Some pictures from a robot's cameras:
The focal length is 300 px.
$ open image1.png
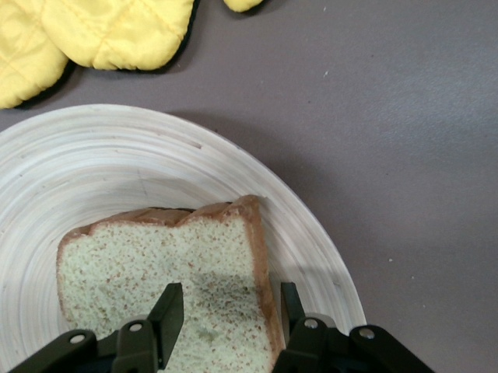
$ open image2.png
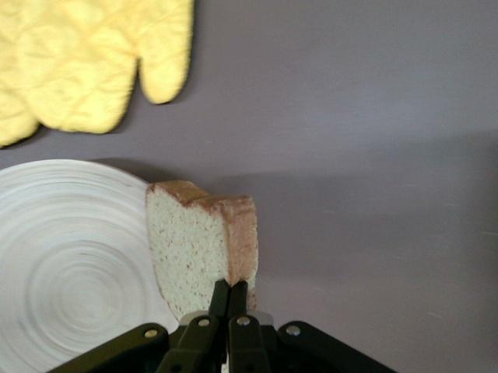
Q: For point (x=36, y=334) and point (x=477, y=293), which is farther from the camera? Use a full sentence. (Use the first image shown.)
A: Of point (x=36, y=334) and point (x=477, y=293), the more distant from the viewpoint is point (x=36, y=334).
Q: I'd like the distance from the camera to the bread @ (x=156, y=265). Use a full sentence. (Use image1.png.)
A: Relative to the camera, the bread @ (x=156, y=265) sits at a depth of 17.0 centimetres.
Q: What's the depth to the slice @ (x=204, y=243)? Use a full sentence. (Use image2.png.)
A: The slice @ (x=204, y=243) is at a depth of 16.2 centimetres.
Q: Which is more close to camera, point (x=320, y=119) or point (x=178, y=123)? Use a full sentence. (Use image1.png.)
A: In the comparison between point (x=320, y=119) and point (x=178, y=123), the closer to the camera is point (x=178, y=123).
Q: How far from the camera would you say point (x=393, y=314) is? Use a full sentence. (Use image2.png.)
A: The image puts point (x=393, y=314) at a depth of 33.0 centimetres.
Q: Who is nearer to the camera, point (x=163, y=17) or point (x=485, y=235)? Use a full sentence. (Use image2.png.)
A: Looking at point (x=163, y=17) and point (x=485, y=235), the camera sits closer to point (x=163, y=17).
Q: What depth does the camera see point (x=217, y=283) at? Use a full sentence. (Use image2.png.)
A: Looking through the camera, point (x=217, y=283) is about 15.5 centimetres away.
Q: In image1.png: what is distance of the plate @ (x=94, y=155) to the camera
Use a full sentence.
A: The plate @ (x=94, y=155) lies at roughly 17.5 centimetres from the camera.
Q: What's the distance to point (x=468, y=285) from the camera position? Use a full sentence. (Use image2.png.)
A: From the lens, point (x=468, y=285) is about 32.7 centimetres away.
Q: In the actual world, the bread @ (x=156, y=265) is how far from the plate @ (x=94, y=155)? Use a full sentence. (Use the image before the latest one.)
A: Measured in 3D, the distance from the bread @ (x=156, y=265) to the plate @ (x=94, y=155) is 7.3 centimetres.
